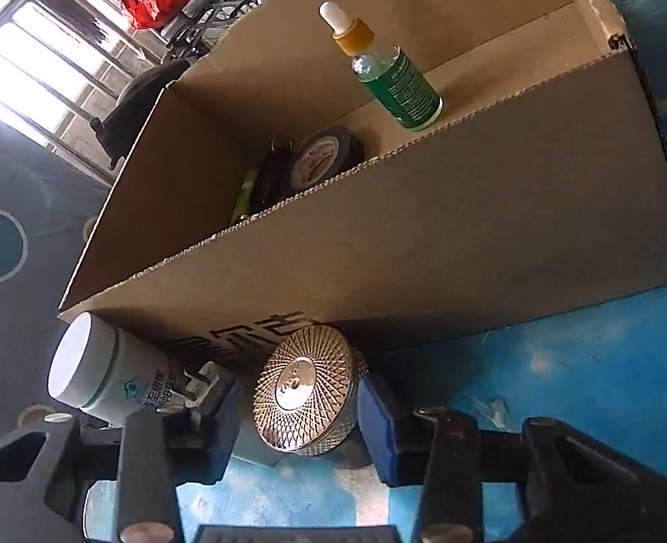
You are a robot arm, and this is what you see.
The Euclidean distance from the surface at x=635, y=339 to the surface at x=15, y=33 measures 1949 mm.
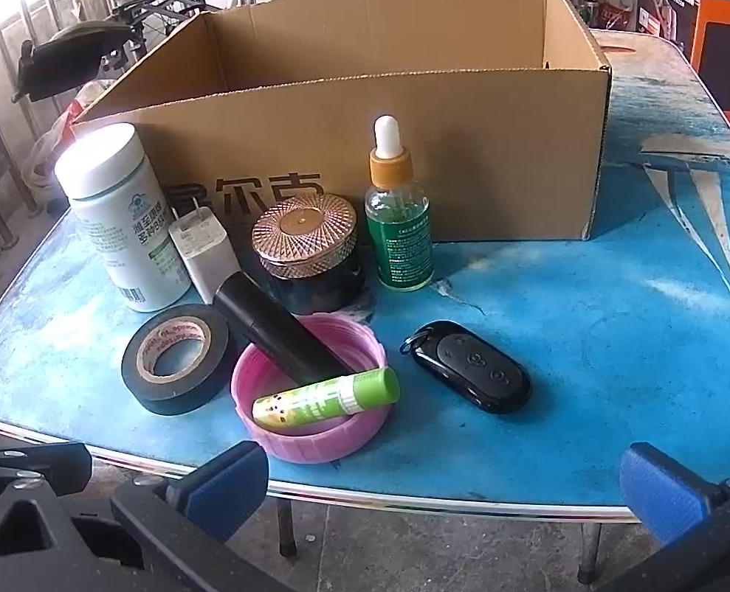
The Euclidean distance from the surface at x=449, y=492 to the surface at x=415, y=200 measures 147 mm.
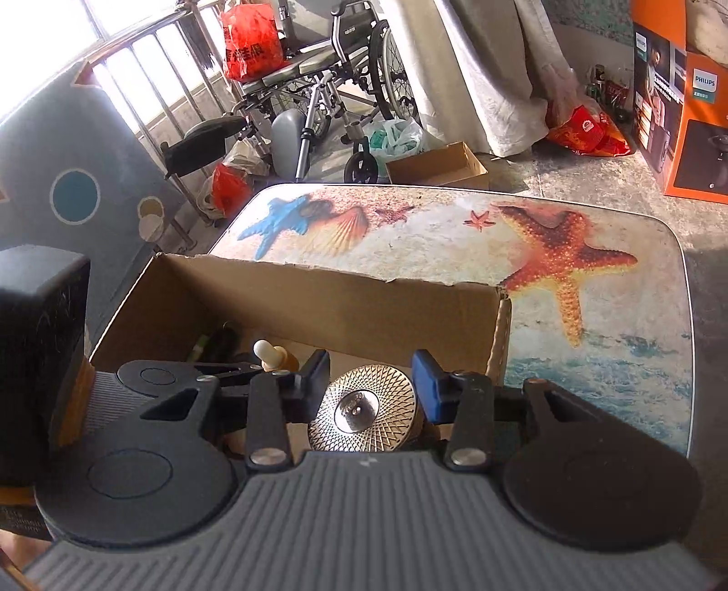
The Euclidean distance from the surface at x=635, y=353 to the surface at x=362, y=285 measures 229 mm.
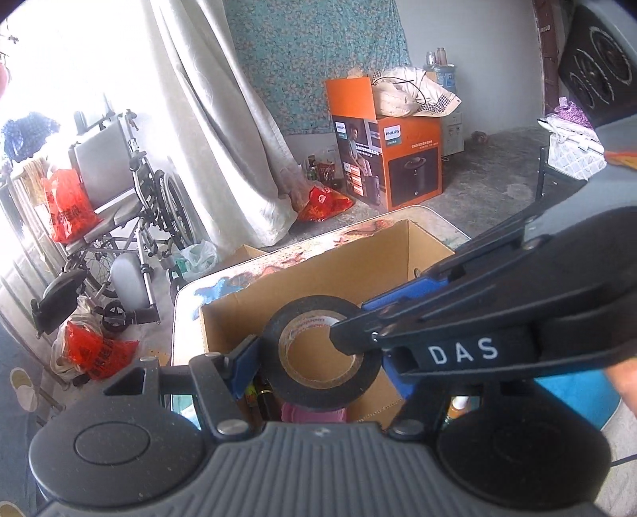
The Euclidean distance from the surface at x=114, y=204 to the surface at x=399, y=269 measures 1617 mm.
